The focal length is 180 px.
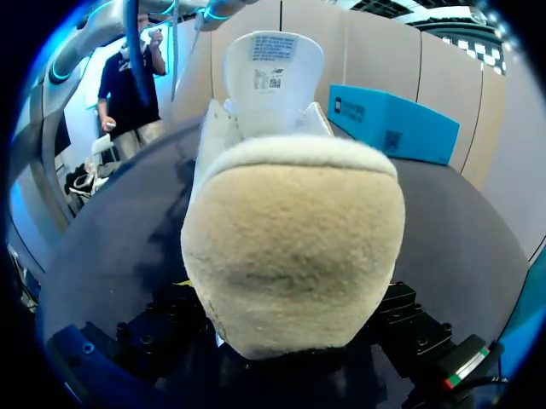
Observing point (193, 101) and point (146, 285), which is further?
point (193, 101)

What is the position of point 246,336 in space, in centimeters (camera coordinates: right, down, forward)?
(-1.5, 4.8, 5.5)

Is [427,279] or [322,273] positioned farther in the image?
[427,279]

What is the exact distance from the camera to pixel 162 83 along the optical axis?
1.294 m

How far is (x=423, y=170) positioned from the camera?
31.0 cm

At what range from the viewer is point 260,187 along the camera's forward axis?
0.044 meters

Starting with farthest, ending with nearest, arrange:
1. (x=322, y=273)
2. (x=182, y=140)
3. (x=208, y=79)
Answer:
(x=208, y=79)
(x=182, y=140)
(x=322, y=273)

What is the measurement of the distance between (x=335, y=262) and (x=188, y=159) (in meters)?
0.355

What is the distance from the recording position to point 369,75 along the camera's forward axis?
1254 mm

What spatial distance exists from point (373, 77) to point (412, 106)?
1.589 m

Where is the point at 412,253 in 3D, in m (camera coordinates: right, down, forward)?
(0.132, 0.046, 0.148)

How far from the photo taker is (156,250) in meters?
0.146

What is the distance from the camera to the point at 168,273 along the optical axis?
12.9cm

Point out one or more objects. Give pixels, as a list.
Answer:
- tongue (273, 65)

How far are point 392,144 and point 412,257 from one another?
283 millimetres

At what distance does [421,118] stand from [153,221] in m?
0.530

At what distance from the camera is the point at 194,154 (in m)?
0.330

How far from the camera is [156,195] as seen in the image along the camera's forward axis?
220 mm
